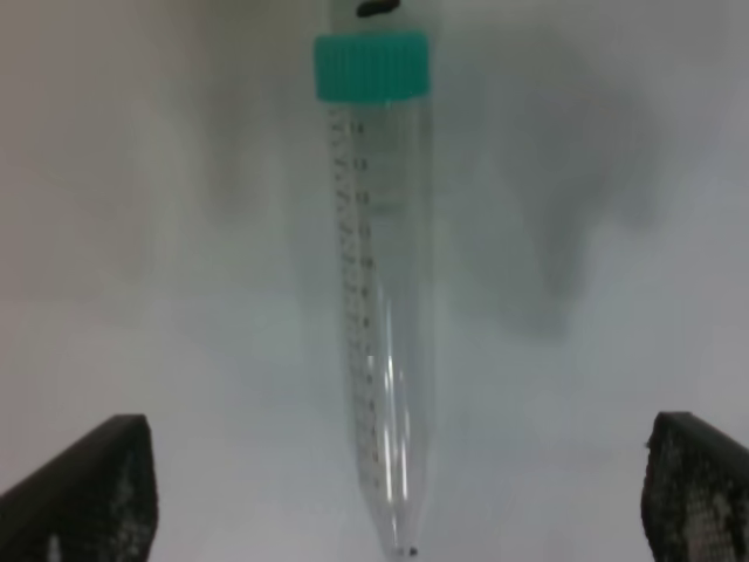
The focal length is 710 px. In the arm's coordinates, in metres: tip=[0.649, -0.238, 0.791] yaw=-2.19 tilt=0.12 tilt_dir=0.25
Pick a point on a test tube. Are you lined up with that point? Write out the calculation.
Test tube: pixel (377, 305)
Going straight down, the gripper lands at: (401, 337)
Error right in the image ≈ -0.006 m
Error up in the image ≈ 0.008 m
Image right, in the arm's axes = (cos(yaw), sin(yaw)) = (cos(-2.19), sin(-2.19)) = (-0.580, -0.814)
Image up, in the arm's axes = (-sin(yaw), cos(yaw)) = (0.814, -0.580)
Move = error right × image right + error up × image up = -0.006 × (-0.580, -0.814) + 0.008 × (0.814, -0.580) = (0.010, 0.000) m
New position = tip + move = (0.649, -0.238) + (0.010, 0.000) = (0.659, -0.238) m
Length of the move = √(0.010² + 0.000²) = 0.010 m
Lined up (within 0.02 m)? 0.010 < 0.02, so yes
